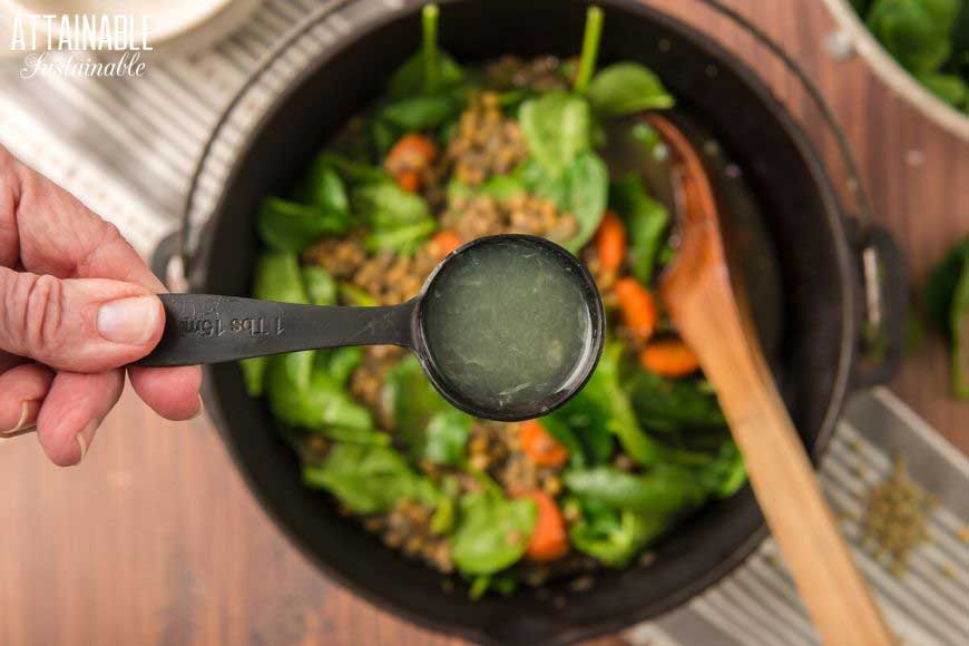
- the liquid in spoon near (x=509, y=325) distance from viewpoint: 0.356 metres.
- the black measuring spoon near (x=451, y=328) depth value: 0.355 metres.
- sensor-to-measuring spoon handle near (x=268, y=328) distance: 0.342 metres.
